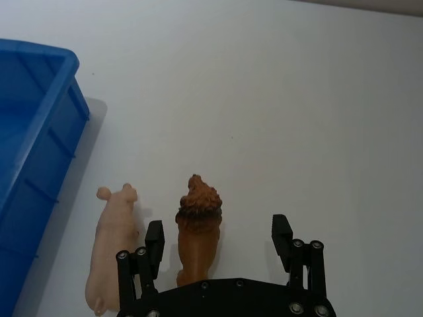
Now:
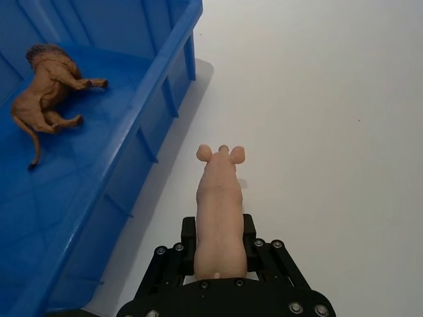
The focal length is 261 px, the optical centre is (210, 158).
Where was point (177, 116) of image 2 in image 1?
[74, 156]
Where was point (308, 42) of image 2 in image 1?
[189, 73]
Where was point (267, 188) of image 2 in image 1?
[160, 207]
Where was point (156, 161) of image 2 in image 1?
[57, 201]
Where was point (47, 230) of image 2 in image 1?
out of view
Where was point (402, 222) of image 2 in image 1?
[266, 214]
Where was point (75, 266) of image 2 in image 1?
out of view
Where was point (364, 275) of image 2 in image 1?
[240, 261]
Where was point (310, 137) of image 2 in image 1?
[194, 157]
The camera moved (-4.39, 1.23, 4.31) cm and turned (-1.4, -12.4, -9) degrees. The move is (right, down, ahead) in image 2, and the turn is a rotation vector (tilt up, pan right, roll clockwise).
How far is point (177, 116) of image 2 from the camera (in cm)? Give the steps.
Match in image 1: (74, 156)
Lens distortion: small
With the camera's turn undone = (74, 156) rotated by (1.4, 12.4, 9) degrees = (141, 135)
Shift in x = 141 - 177 = -36 px
Pixels from centre = 141 - 210 = -69 px
Depth = (focal length * move right - pixels from centre * move ahead) / shift = (261 * (-4.39) - (-69) * 4.31) / (-36) = (-1145.79 - (-297.39)) / (-36) = -848.4 / (-36) = 23.6 cm
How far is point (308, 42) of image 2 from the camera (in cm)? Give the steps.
Match in image 1: (189, 73)
Lens distortion: small
With the camera's turn undone = (189, 73) rotated by (1.4, 12.4, 9) degrees = (260, 67)
Shift in x = 260 - 308 = -48 px
Pixels from centre = 260 - 210 = 50 px
Depth = (focal length * move right - pixels from centre * move ahead) / shift = (261 * (-4.39) - 50 * 4.31) / (-48) = (-1145.79 - 215.5) / (-48) = -1361.29 / (-48) = 28.4 cm
